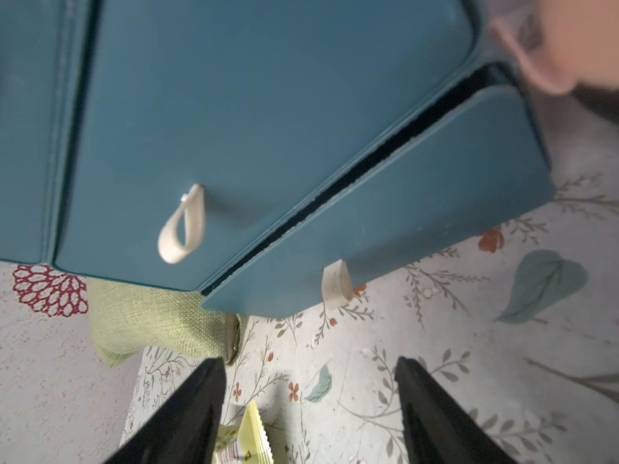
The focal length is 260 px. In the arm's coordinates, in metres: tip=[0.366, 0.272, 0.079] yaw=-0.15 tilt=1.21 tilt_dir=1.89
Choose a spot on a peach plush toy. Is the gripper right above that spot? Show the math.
Peach plush toy: pixel (603, 36)
Going straight down, the gripper lands at: (410, 380)
Error right in the picture ≈ 0.101 m
Error up in the picture ≈ 0.058 m
Picture right, in the arm's axes = (cos(yaw), sin(yaw)) = (cos(-0.15), sin(-0.15)) = (0.989, -0.149)
Picture up, in the arm's axes = (-sin(yaw), cos(yaw)) = (0.149, 0.989)
Move = error right × picture right + error up × picture up = 0.101 × (0.989, -0.149) + 0.058 × (0.149, 0.989) = (0.109, 0.042) m
Target = tip + move = (0.366, 0.272) + (0.109, 0.042) = (0.475, 0.314) m
Length of the move = √(0.109² + 0.042²) = 0.117 m
Lined up (within 0.02 m)? 0.117 ≥ 0.02, so no
